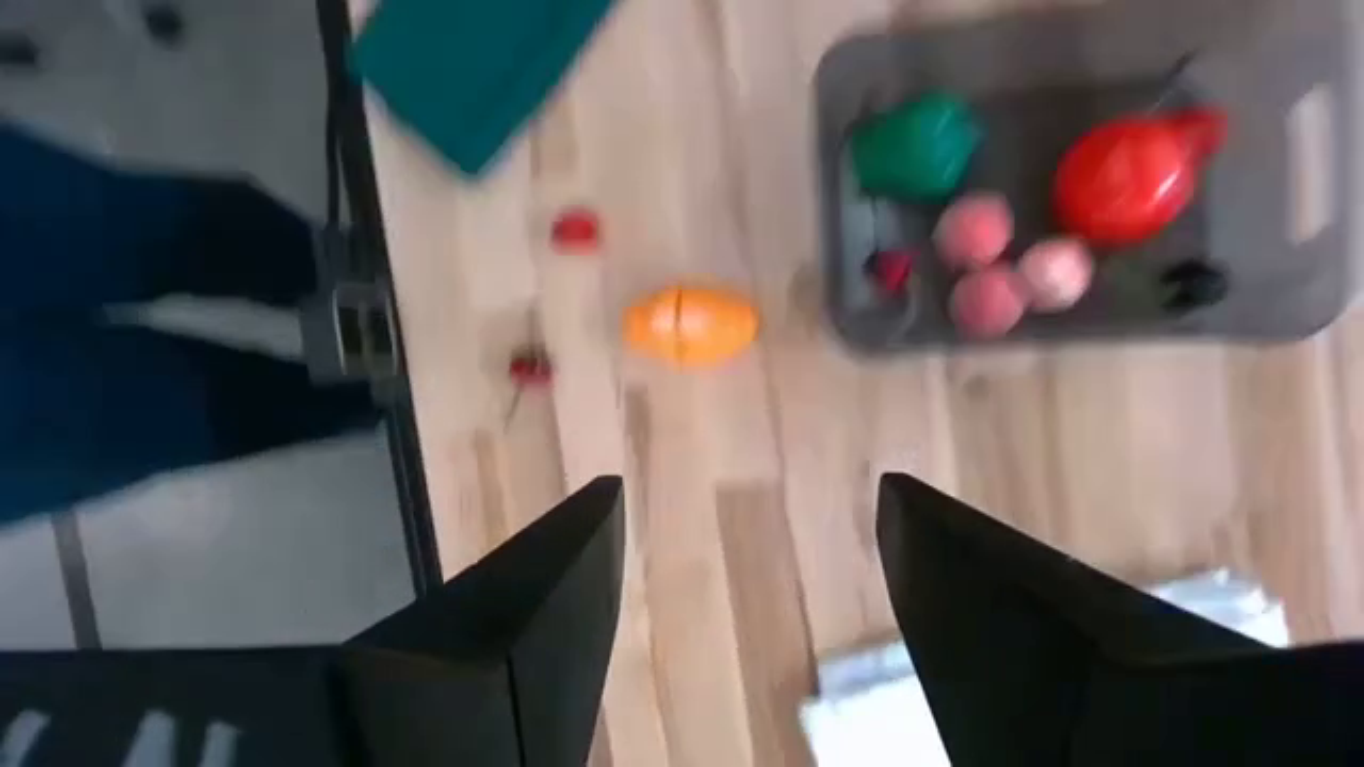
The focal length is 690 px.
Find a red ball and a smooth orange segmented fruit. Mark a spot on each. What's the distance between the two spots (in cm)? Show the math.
Red ball: pixel (987, 295), depth ~ 33.1 cm
Smooth orange segmented fruit: pixel (693, 322), depth ~ 35.7 cm
Offset across the image ~ 14.1 cm
Depth offset = 35.7 - 33.1 = 2.6 cm
Distance = sqrt(offset across the image**2 + depth offset**2) = sqrt(14.1**2 + 2.6**2) = 14.3 cm
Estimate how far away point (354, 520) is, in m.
1.458
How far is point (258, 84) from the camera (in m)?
1.376
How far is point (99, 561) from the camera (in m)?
1.613
